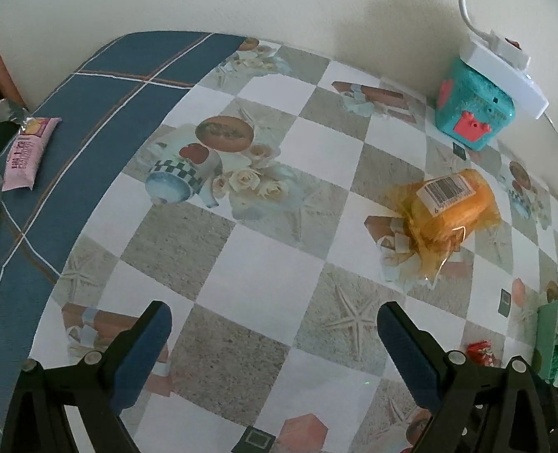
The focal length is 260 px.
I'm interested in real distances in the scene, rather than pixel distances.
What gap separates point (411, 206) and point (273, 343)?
5.39 inches

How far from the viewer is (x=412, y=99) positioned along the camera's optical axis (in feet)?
0.867

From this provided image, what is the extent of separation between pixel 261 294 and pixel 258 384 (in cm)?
5.8

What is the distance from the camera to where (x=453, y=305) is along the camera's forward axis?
0.535 ft

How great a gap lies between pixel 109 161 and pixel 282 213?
0.543ft

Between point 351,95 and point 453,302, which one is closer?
point 453,302

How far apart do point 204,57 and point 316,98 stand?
0.521ft

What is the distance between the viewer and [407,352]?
79mm

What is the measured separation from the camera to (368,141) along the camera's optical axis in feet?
0.729

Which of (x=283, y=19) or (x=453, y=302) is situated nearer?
(x=453, y=302)

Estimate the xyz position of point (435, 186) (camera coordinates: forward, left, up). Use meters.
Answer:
(0.163, -0.115, 0.030)

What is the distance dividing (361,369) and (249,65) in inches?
12.54

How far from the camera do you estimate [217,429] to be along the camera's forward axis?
0.119 m

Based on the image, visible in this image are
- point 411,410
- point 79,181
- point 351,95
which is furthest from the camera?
point 351,95

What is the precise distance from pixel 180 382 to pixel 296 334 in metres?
0.081

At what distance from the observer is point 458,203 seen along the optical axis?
15.5 centimetres

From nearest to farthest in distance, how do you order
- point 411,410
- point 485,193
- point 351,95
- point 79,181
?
point 411,410 < point 485,193 < point 79,181 < point 351,95

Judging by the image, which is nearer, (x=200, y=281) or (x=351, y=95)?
(x=200, y=281)

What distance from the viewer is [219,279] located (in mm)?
161

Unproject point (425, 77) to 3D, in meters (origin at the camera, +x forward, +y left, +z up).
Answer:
(0.254, -0.192, 0.196)

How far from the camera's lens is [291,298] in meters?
0.159

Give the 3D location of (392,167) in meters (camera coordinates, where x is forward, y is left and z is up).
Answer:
(0.212, -0.103, 0.054)

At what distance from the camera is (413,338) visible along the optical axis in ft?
0.257
